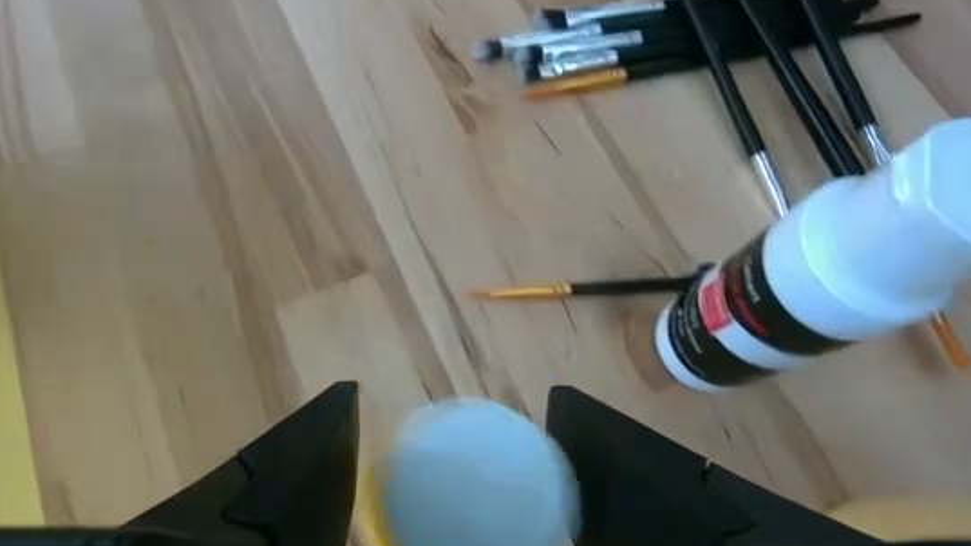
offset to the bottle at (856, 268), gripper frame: 3.0 inches right / 1.0 inches up / 0.5 inches forward
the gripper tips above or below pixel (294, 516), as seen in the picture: above
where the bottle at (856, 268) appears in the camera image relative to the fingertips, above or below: above
